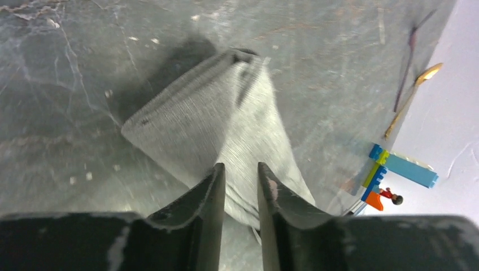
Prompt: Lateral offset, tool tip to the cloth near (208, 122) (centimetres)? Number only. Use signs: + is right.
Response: -1.8

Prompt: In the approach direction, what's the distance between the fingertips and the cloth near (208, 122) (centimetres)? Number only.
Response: 1.7

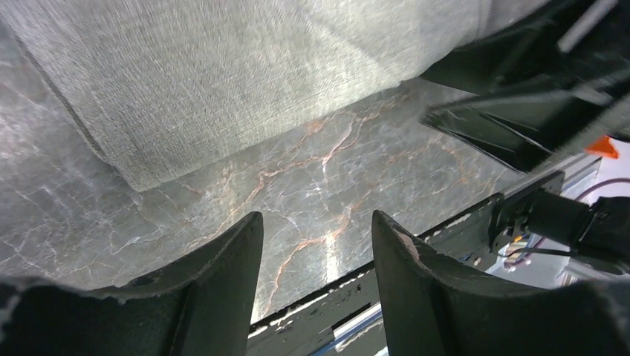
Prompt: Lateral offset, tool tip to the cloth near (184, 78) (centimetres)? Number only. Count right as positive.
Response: -5.8

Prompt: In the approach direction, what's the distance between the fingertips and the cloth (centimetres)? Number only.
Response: 4.6

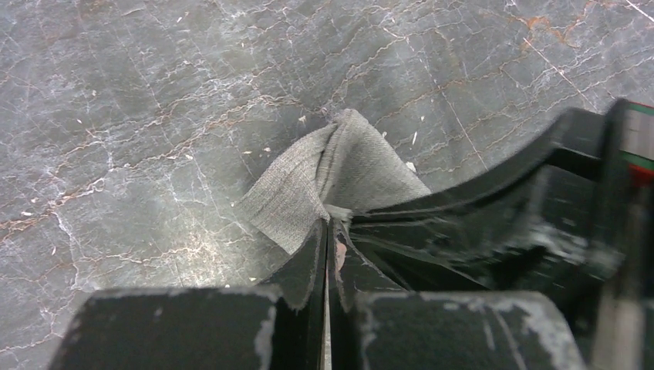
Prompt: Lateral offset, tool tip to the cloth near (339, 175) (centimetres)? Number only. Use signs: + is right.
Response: 0.6

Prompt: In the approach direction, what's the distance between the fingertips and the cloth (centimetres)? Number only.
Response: 3.3

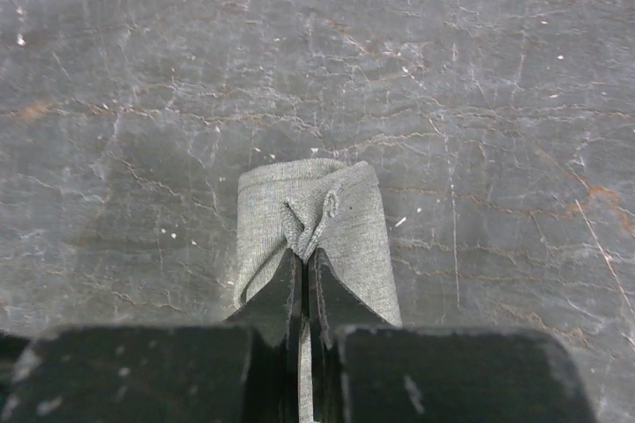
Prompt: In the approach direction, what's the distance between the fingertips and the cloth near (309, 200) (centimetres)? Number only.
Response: 3.8

